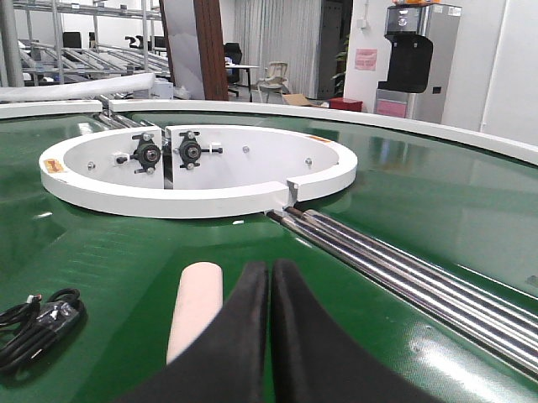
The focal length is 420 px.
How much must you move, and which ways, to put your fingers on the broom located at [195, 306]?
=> 2.3 in left, 5.4 in down, 7.0 in forward
